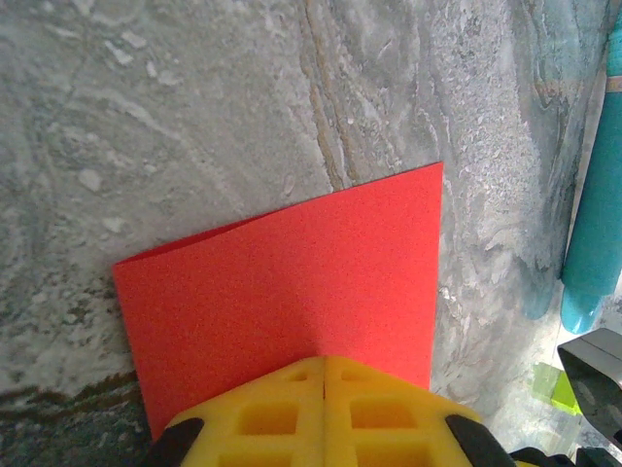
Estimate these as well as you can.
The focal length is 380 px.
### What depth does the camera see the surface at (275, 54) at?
About 6.8 cm

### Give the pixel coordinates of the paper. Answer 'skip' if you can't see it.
(292, 281)

